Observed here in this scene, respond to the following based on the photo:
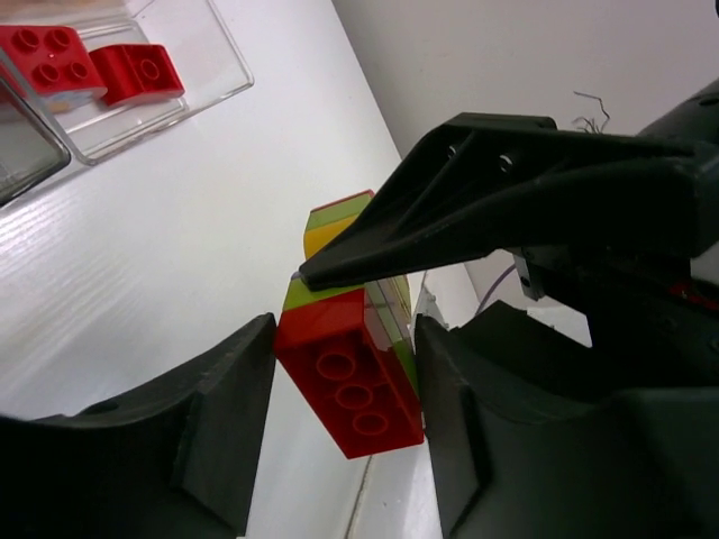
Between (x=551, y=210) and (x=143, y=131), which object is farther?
(x=143, y=131)

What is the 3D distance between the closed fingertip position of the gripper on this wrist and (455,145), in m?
0.078

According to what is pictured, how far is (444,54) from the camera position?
26.33 inches

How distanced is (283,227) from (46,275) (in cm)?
21.3

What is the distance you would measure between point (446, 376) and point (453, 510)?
1.05 inches

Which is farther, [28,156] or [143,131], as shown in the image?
[143,131]

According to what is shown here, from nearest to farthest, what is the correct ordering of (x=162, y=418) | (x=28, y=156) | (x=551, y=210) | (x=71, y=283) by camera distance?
(x=162, y=418) → (x=551, y=210) → (x=28, y=156) → (x=71, y=283)

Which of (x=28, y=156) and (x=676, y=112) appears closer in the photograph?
(x=676, y=112)

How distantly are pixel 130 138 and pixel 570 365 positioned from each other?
29.6cm

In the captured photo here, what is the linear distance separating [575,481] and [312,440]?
38.3 centimetres

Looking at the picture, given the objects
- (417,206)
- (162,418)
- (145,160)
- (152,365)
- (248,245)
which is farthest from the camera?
(248,245)

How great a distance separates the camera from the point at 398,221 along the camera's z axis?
0.152 metres

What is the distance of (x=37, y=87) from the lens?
21.2cm

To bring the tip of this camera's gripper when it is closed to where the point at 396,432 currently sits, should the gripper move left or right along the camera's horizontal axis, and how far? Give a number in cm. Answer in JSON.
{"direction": "right", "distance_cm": 1.9}

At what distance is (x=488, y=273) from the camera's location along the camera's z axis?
2.903 feet

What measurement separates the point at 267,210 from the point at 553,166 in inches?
12.45

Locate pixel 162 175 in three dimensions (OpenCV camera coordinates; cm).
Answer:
(-14.4, -6.7, 31.2)

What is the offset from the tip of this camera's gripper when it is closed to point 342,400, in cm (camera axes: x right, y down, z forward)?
(-0.1, 2.7, 0.3)

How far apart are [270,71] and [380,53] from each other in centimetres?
30.1

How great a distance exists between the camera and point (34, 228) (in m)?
0.234

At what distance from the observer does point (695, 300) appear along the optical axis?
123mm

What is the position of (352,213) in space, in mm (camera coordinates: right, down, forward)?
(-5, -25, 197)

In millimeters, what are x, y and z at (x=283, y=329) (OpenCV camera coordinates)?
(-27, 20, 146)

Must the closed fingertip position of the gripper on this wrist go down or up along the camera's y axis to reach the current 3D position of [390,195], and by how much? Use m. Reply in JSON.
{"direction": "up", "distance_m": 0.047}

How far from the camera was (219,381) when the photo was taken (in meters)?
0.090

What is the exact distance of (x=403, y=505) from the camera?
0.505 metres

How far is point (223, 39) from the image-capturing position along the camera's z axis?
39.7cm
